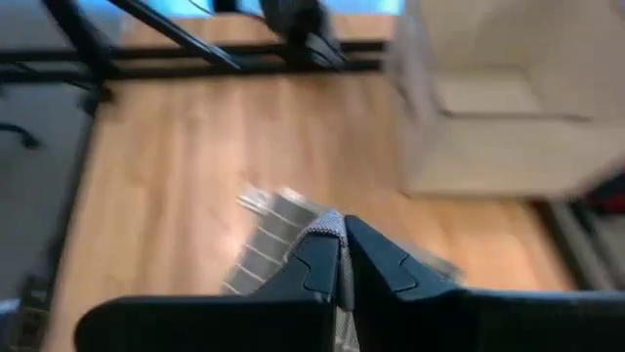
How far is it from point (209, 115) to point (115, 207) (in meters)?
0.214

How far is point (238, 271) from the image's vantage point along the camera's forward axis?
44.1cm

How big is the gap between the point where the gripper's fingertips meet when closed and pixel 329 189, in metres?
0.407

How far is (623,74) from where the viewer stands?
0.415m

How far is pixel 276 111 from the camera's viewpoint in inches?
22.98

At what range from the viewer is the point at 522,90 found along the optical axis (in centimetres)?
59.9

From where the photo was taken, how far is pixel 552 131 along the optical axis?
357 mm

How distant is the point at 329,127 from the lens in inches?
22.65

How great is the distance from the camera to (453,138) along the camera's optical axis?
0.367 metres

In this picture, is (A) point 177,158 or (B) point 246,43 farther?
(B) point 246,43

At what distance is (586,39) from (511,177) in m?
0.241

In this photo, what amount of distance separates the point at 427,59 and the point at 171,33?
1.428 feet

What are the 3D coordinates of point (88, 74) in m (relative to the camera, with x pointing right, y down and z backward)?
(-0.415, -0.188, -0.578)

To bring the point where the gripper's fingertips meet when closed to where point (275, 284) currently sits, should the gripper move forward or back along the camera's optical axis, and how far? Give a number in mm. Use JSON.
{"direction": "back", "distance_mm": 48}

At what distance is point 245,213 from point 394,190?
0.799 feet

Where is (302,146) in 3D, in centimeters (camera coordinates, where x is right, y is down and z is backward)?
(-1.8, -5.3, -55.1)

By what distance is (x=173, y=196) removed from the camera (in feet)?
1.603

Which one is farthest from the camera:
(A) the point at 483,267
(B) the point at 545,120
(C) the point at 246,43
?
(C) the point at 246,43

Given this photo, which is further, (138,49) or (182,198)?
(138,49)

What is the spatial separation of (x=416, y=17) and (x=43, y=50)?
0.679 meters

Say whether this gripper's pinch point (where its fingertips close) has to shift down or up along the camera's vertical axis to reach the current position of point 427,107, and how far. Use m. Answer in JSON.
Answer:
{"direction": "up", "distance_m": 0.103}

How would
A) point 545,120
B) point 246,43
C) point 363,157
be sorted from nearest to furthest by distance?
point 545,120, point 363,157, point 246,43

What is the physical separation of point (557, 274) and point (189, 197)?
0.575 metres

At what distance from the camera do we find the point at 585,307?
0.034 metres

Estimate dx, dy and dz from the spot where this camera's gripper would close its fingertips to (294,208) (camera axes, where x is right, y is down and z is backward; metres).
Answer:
(-0.039, 0.032, -0.383)

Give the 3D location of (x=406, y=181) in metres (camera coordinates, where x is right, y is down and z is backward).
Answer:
(0.150, 0.008, -0.504)

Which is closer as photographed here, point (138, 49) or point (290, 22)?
point (290, 22)
